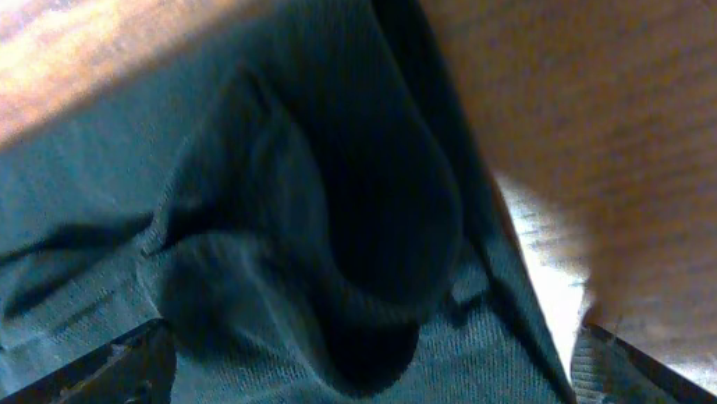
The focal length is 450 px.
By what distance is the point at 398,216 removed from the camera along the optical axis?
0.308 ft

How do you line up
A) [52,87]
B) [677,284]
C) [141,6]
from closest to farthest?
1. [677,284]
2. [141,6]
3. [52,87]

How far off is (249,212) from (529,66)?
64 millimetres

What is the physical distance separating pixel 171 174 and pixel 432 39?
0.067 metres

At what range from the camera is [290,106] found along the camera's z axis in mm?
97

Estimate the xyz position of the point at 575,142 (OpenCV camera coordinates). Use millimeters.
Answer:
(40, -11, 81)

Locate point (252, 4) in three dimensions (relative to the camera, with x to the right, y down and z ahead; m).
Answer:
(-0.022, -0.042, 0.096)

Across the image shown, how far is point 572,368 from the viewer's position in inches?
3.74

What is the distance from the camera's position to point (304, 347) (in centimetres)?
9.2

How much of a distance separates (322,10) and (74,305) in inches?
4.26

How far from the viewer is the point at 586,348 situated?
0.089 m

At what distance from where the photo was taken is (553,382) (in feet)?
0.312

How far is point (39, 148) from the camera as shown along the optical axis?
0.132 meters

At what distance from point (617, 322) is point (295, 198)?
7.0cm

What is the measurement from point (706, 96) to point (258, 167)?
84 millimetres

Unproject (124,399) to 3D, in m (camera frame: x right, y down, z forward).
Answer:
(-0.040, 0.034, 0.079)

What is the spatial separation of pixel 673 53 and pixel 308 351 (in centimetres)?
8.4

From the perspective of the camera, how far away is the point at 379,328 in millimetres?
94

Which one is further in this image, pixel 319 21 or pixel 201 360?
pixel 201 360

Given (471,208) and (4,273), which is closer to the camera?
(471,208)

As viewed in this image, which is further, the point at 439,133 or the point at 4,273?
the point at 4,273

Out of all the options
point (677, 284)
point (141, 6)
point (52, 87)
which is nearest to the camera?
point (677, 284)

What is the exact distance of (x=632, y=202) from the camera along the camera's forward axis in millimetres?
80
